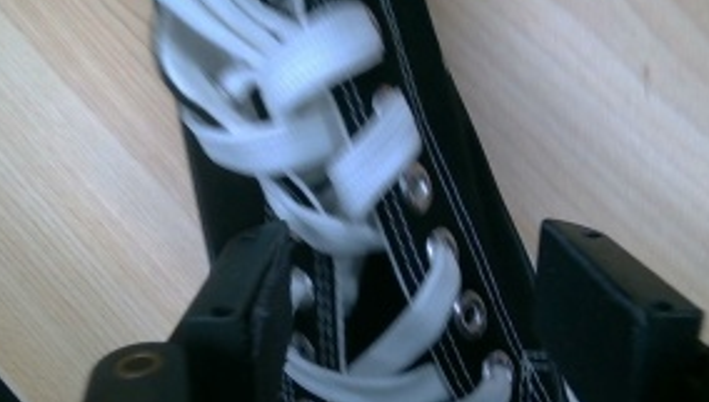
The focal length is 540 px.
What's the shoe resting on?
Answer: A light wood-grain surface
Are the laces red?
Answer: No, they're white
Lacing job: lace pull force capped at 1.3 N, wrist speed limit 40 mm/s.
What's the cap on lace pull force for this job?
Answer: The lace pull force is capped at 1.3 N.
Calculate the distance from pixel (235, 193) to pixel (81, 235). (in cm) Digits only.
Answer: 6.9
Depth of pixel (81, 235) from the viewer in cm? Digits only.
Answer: 18.0
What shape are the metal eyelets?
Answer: Round rings
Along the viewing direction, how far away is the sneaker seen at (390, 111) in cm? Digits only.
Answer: 13.4
